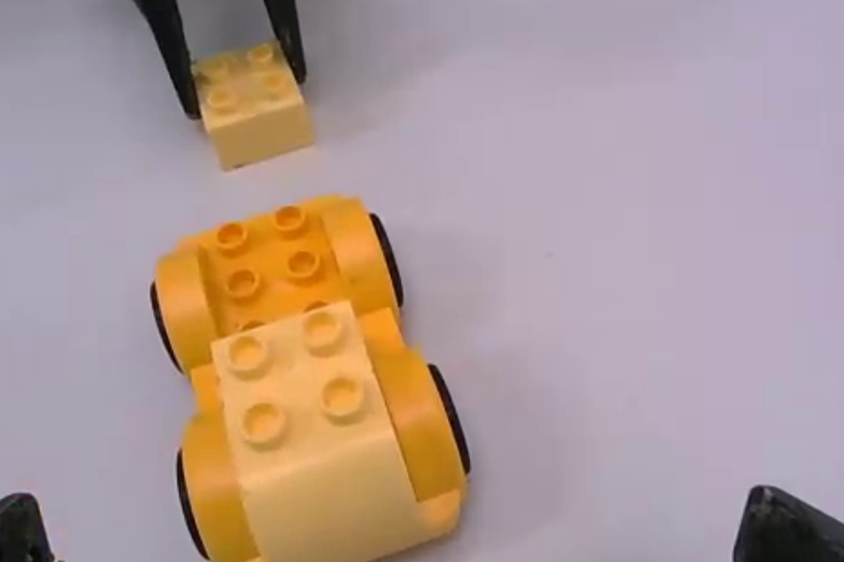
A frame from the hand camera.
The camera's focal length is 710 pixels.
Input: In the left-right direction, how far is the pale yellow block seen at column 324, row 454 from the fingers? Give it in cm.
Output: left: 1.3cm
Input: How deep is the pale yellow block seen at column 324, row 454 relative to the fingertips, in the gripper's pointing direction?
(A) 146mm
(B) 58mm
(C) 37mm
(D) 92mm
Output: (C) 37mm
